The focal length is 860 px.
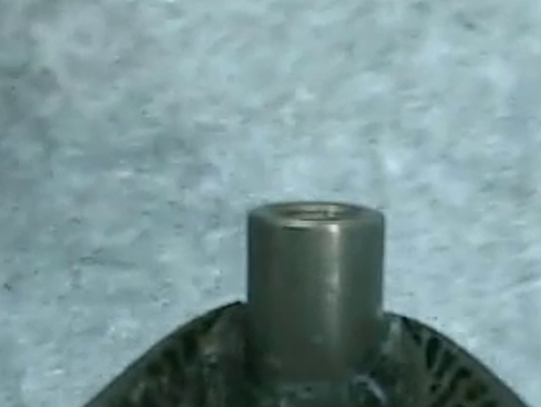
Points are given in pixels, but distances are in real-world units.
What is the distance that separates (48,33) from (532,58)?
3.88 inches

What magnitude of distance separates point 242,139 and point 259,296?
6.8 centimetres

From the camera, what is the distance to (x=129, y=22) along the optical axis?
18.0cm

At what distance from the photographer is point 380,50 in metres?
0.17

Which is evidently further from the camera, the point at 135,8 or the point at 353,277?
the point at 135,8

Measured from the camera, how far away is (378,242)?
112 millimetres

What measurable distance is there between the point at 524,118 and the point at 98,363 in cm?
9.8

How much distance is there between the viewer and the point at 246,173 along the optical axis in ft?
0.57

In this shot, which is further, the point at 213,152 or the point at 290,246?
the point at 213,152

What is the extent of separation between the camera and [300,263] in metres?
0.11

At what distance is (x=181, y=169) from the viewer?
0.18 m

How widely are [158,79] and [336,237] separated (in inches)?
3.26

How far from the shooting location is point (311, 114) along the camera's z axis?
0.17 meters

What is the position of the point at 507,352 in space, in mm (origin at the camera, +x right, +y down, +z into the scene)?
(46, 29, 167)

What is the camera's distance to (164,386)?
108 mm

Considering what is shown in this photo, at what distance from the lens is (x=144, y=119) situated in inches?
7.03

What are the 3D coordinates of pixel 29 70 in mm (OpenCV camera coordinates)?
(-49, -27, 183)

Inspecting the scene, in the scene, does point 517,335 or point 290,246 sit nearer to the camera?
point 290,246

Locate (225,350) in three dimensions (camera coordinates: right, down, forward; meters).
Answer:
(-0.006, 0.019, 0.115)

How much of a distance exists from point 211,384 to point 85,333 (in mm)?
74

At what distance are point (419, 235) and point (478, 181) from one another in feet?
0.05
